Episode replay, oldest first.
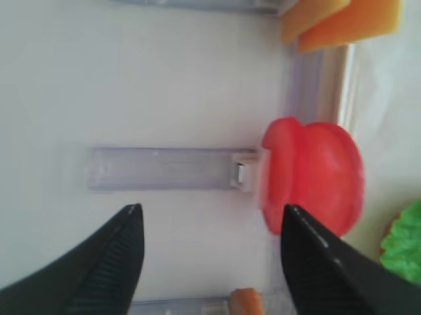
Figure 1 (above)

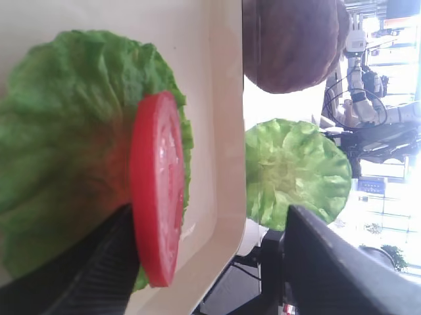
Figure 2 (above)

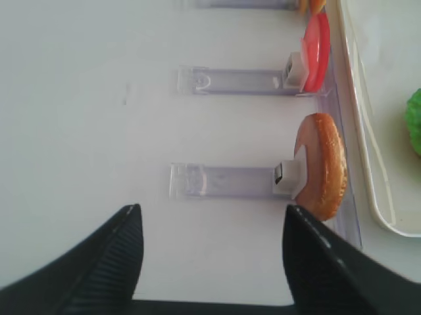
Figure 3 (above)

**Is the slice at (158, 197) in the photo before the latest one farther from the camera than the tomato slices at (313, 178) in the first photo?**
no

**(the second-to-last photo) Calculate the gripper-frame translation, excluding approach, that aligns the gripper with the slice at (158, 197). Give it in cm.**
1.7 to the left / 1.9 up

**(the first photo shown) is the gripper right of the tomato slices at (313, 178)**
no

